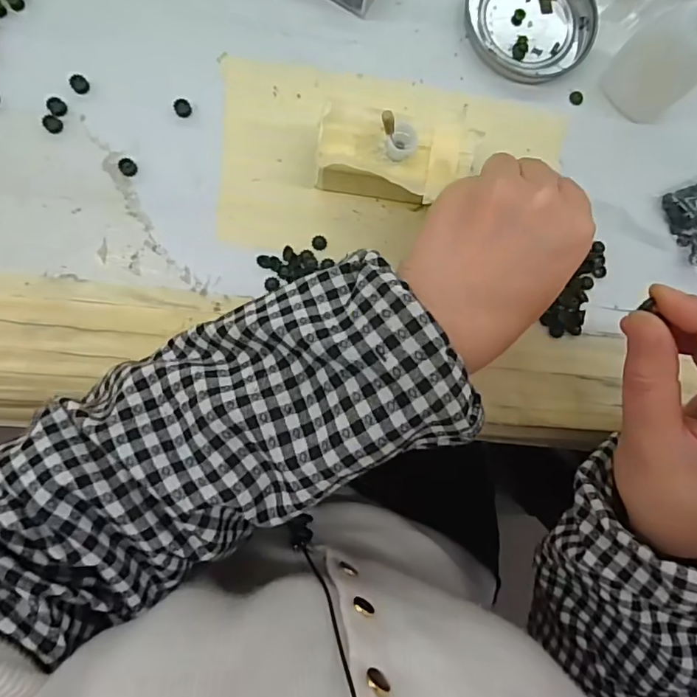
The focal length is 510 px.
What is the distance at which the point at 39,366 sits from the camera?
0.27 meters

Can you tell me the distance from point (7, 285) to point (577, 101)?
0.34 meters

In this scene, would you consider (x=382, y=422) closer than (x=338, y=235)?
Yes

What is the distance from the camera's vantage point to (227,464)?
21.4 cm

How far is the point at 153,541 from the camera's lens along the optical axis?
0.21 meters

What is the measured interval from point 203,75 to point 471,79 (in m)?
0.15

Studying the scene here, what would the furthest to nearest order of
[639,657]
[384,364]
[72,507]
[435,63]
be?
[435,63], [639,657], [72,507], [384,364]

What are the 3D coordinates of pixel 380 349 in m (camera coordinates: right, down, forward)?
(0.012, 0.000, 0.189)

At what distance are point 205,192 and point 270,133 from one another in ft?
0.16

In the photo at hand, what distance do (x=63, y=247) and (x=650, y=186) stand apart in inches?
13.33

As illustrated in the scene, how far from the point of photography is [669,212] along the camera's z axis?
293mm

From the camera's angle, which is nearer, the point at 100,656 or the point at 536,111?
the point at 100,656

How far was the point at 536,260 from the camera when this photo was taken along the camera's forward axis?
20.6 centimetres

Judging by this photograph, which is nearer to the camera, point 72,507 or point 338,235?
point 72,507

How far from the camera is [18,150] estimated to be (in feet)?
0.92

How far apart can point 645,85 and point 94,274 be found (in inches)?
12.45

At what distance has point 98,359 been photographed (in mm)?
276

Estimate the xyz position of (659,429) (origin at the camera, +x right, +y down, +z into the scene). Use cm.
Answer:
(12.2, 3.1, 19.4)

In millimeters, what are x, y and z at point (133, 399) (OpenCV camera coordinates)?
(-88, 21, 219)

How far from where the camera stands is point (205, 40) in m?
0.29

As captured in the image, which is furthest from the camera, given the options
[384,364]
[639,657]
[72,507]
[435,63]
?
[435,63]

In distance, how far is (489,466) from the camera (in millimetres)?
515

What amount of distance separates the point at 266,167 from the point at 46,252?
0.12 meters
